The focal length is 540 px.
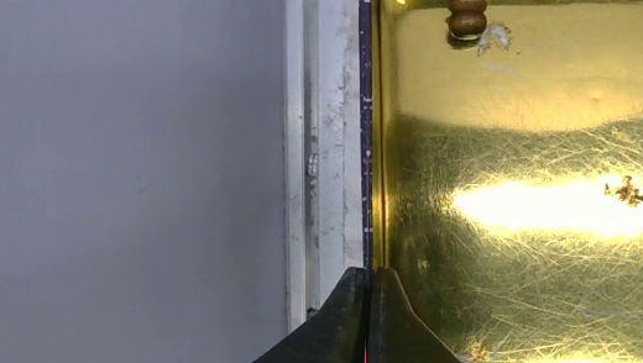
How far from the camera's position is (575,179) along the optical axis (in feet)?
0.577

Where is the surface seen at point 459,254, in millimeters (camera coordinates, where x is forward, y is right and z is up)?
(185, 49, -26)

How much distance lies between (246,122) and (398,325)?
0.203 m

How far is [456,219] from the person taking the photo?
185 mm

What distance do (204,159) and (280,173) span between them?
2.25 inches

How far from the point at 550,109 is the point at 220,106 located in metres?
0.158

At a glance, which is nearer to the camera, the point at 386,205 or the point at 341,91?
the point at 386,205

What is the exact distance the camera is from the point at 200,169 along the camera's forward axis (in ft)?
0.860

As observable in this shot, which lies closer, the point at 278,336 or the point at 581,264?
the point at 581,264

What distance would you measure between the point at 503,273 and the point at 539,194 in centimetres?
3.1

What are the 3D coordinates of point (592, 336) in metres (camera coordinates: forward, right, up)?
(0.173, 0.095, -0.054)

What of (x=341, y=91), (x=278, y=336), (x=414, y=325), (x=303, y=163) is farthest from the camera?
(x=278, y=336)

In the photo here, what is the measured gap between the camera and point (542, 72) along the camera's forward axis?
0.588ft

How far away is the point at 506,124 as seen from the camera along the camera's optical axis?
18.2 centimetres

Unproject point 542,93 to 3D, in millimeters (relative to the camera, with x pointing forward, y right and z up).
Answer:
(179, 77, 31)

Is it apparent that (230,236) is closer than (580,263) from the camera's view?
No

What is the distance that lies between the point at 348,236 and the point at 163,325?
0.304 feet

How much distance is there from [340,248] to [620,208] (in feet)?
0.475

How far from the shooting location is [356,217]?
0.260 meters

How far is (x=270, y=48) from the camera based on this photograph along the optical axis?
0.295 m

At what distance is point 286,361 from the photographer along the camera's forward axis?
0.276ft

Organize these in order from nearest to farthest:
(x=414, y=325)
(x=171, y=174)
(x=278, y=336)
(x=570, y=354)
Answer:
(x=414, y=325)
(x=570, y=354)
(x=171, y=174)
(x=278, y=336)

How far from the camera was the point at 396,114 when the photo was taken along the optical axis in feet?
0.626
